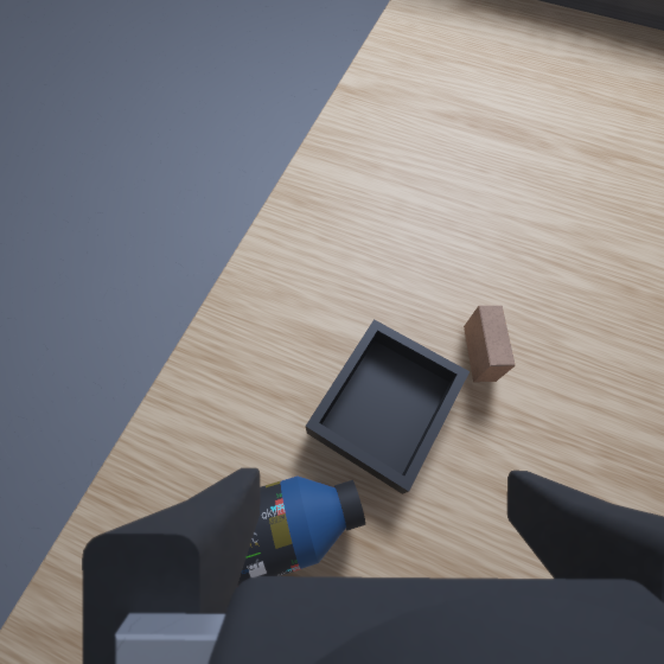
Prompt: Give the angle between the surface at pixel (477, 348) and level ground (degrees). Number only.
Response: 90

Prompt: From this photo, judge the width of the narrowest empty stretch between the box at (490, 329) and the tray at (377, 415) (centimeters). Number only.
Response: 1.2

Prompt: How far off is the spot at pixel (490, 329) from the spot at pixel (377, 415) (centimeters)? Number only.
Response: 11.2

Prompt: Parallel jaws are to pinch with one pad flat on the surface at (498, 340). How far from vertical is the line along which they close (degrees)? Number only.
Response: 0

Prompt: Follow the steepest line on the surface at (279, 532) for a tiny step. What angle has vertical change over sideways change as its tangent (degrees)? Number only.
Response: 8

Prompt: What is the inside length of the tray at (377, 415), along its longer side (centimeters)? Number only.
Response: 8.9

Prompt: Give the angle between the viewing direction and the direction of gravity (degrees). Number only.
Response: 25

